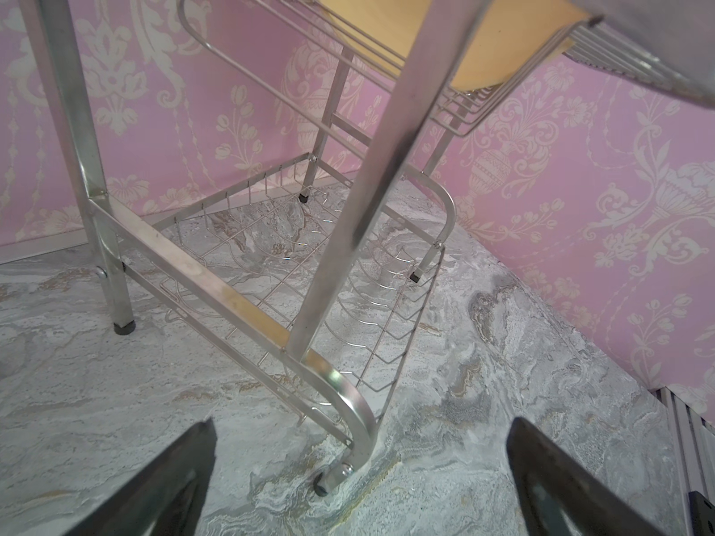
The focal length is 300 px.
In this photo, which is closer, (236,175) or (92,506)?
(92,506)

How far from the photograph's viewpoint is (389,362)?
378 mm

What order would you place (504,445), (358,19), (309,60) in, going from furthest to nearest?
(309,60) > (504,445) > (358,19)

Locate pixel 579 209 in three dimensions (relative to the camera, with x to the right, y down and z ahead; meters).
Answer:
(0.445, -0.109, 0.593)

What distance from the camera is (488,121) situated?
2.114 ft

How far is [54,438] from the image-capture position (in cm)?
22.5

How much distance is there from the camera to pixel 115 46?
0.872 ft

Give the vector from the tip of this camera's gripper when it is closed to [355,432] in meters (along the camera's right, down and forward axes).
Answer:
(-0.002, 0.041, 0.083)

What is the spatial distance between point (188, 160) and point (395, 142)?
387mm

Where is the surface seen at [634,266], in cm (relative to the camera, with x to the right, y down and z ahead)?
(53.1, -0.3, 56.8)

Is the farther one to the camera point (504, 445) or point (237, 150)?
point (237, 150)

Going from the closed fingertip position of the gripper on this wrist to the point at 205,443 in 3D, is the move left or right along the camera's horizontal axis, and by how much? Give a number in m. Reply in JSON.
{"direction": "left", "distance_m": 0.045}

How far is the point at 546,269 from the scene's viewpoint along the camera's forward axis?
66.6 centimetres

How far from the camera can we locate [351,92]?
20.20 inches

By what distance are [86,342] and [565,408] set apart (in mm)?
595

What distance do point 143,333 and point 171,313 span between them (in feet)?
0.099

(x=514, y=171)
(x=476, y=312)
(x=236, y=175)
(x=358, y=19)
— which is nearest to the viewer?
(x=358, y=19)

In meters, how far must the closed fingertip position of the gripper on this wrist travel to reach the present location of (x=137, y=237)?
0.170

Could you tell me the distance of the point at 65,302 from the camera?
0.283 meters

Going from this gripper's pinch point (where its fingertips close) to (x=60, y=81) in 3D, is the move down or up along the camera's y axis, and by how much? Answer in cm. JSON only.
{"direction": "up", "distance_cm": 13.2}

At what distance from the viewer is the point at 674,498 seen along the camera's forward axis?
0.420 m

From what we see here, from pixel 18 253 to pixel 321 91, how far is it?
15.85 inches

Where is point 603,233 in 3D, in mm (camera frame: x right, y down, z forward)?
(483, -64, 581)

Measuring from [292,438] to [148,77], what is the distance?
35.7 centimetres

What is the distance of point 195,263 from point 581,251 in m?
0.706

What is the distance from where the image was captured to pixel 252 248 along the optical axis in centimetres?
41.1

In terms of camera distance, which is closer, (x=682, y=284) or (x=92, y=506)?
(x=92, y=506)
